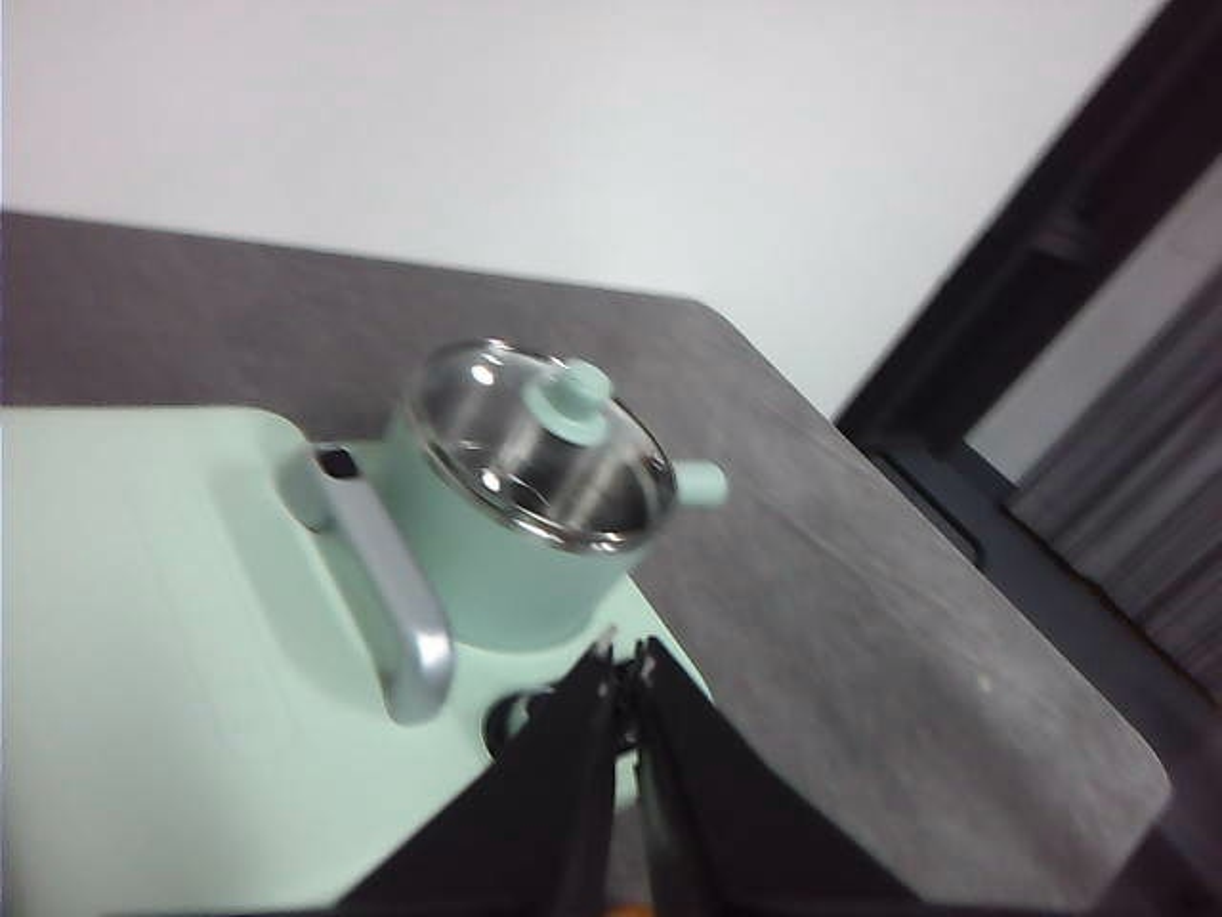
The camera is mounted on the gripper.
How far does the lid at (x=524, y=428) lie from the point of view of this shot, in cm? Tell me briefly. About 46.7 centimetres from the camera.
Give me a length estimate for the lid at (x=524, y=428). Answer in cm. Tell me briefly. Best guess, 15.1 centimetres.
